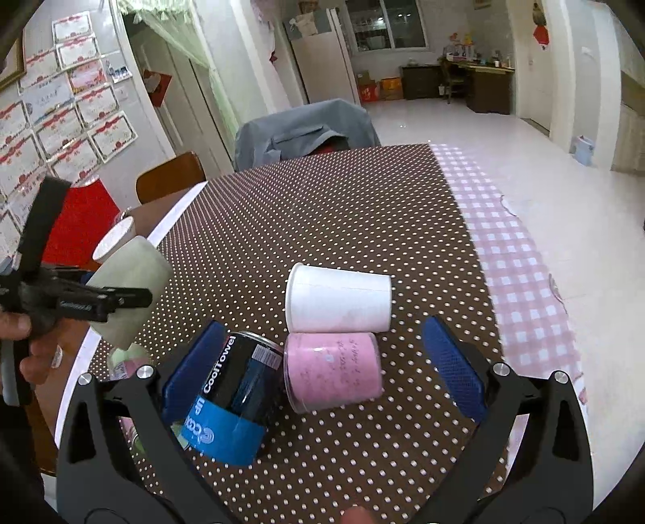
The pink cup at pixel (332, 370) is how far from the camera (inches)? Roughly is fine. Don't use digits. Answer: six inches
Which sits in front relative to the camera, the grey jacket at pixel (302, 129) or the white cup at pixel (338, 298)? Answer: the white cup
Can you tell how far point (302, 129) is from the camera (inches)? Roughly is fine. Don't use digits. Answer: thirty inches
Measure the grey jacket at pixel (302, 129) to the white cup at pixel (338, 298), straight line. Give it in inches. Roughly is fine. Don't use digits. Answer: twenty-eight inches
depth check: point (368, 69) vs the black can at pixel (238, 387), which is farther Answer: point (368, 69)
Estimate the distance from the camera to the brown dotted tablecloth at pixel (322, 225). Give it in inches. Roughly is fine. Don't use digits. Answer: fourteen inches
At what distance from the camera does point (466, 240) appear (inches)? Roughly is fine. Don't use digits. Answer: eleven inches
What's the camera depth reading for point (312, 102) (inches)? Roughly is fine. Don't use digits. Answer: one hundred twenty-five inches
